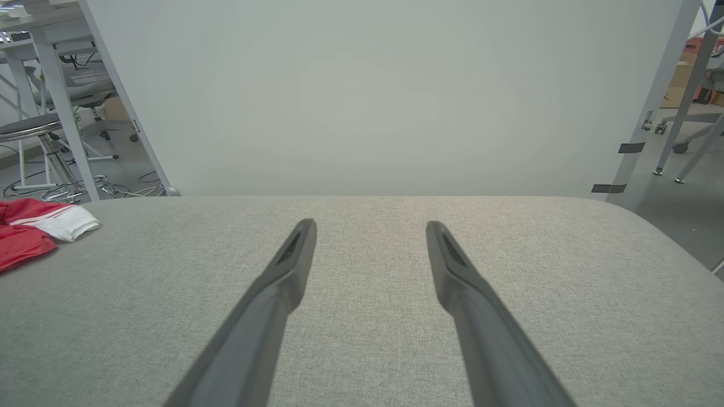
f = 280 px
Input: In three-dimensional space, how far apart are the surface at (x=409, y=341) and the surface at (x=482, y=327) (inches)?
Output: ~7.6 inches
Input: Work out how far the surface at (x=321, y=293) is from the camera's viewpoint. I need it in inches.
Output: It's roughly 11.3 inches from the lens.
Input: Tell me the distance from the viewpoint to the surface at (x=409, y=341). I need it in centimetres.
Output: It's roughly 23.8 centimetres from the lens.
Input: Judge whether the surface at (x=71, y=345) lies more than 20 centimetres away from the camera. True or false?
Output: true
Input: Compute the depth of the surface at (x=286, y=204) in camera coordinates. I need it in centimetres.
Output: The depth is 47.3 centimetres.
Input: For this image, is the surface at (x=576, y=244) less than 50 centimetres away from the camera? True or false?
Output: true
